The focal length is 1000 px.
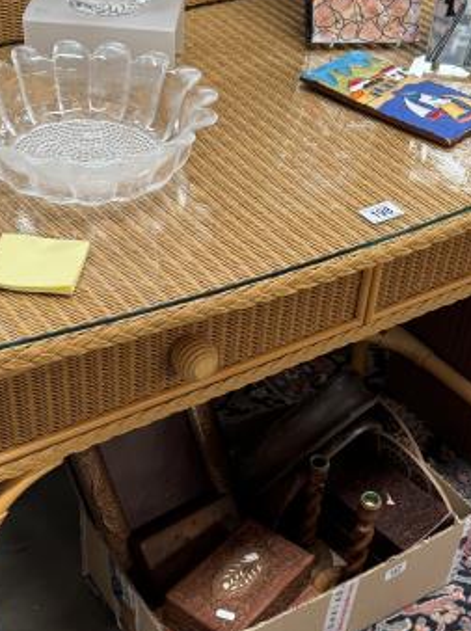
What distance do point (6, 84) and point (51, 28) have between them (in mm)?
79

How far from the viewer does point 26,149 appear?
106cm

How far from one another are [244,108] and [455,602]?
88 cm

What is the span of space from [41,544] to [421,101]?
3.10 feet

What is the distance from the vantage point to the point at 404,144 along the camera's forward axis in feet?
3.65

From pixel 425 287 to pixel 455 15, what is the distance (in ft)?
1.16

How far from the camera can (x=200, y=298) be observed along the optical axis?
0.87m

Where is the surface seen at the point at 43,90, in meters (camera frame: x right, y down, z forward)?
(-0.21, -0.25, 1.15)

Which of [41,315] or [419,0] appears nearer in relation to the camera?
[41,315]

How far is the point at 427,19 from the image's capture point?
4.55 ft

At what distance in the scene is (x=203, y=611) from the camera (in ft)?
4.44

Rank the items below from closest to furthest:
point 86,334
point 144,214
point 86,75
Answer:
1. point 86,334
2. point 144,214
3. point 86,75

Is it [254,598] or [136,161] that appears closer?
[136,161]

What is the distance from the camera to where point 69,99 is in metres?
1.16

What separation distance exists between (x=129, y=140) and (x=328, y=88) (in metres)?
0.25

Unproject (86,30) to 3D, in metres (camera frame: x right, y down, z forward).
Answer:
(-0.16, -0.31, 1.14)

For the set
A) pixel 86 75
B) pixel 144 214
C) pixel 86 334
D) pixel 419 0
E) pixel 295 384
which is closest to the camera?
pixel 86 334

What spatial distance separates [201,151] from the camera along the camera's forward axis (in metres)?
1.08

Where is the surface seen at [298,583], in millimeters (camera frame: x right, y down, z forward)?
(94, 398, 1459)

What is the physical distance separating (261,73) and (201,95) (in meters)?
0.16

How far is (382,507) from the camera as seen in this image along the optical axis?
60.8 inches

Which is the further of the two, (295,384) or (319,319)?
(295,384)

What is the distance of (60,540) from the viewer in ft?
5.41
